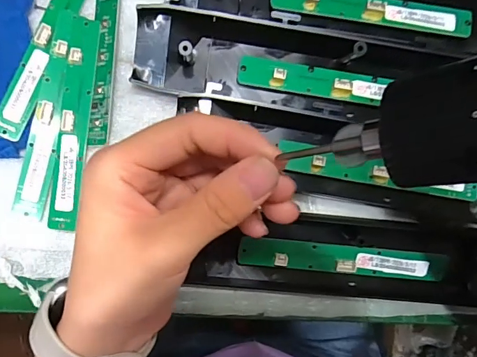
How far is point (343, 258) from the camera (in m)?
0.260
